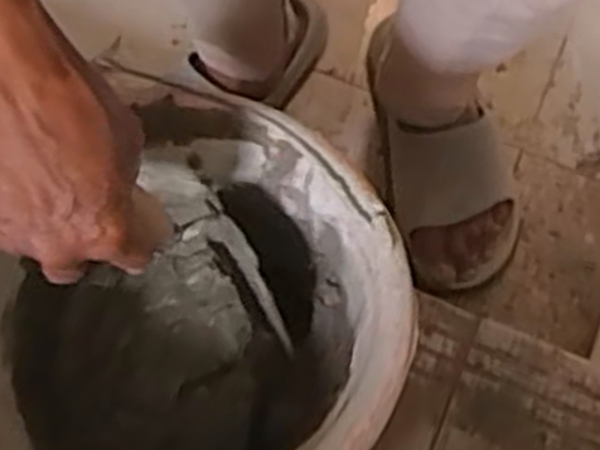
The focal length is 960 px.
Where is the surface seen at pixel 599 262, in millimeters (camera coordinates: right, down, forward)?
(272, 34, 872)

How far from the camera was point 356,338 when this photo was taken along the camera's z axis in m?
0.542

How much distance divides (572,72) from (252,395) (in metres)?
0.515

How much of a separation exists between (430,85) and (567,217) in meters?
0.222

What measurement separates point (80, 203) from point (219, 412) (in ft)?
0.778

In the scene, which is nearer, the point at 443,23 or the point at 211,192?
the point at 211,192

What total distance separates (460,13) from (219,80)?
0.268 m

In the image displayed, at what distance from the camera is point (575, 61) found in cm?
94.6

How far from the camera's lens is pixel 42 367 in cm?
60.8

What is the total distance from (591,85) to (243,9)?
1.251 feet

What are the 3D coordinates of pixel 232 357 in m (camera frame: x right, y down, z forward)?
(-0.043, 0.084, 0.617)

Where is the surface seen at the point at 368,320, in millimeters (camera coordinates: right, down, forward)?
(37, 52, 524)

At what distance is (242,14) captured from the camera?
0.754m

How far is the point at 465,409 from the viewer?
648 millimetres

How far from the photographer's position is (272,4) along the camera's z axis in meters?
0.763

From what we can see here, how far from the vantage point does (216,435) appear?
60.2 cm

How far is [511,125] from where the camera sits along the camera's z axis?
92.6 cm

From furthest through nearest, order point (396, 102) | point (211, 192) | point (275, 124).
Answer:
point (396, 102) > point (211, 192) > point (275, 124)

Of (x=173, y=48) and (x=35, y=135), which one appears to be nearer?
(x=35, y=135)

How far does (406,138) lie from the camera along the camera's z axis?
0.855 metres

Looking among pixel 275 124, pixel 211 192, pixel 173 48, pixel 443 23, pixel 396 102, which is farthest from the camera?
pixel 173 48

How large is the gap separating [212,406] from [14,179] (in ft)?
0.823

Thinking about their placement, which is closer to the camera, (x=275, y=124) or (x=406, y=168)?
(x=275, y=124)
